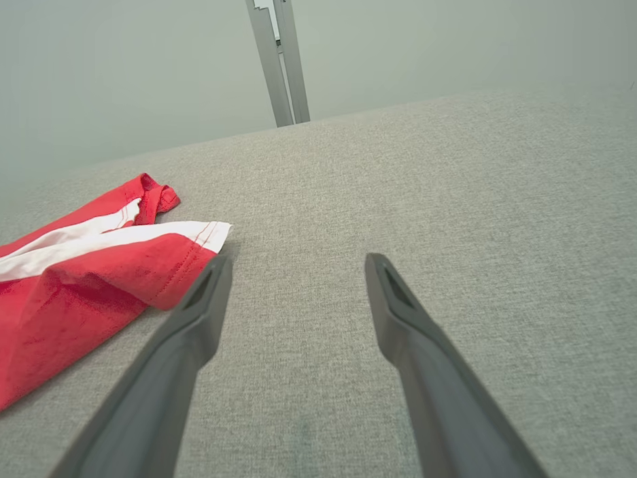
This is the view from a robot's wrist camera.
[request] Please report the distance between the lens and the spot at pixel (584, 332). (Unit: cm)
[reply] 17.4
[request] How far into the scene is the spot at pixel (264, 457), counting from the camera in cm?
[reply] 15.0
[request] Could you check which is nearer to the camera, the spot at pixel (514, 66) or the spot at pixel (624, 458)?
[reply] spot at pixel (624, 458)
[request] How far is the spot at pixel (264, 457) from the spot at pixel (571, 260) in cm?
[reply] 19.8
[request] Judging by depth only, is the spot at pixel (620, 372) nearer to the viewer than the spot at pixel (15, 317)? Yes or no?
[reply] Yes.
[request] Give me the depth of the spot at pixel (571, 260). (Unit: cm)
[reply] 20.4
[request] Now find how far the spot at pixel (624, 458) is from the spot at pixel (620, 372). (Unit: cm)
[reply] 3.7
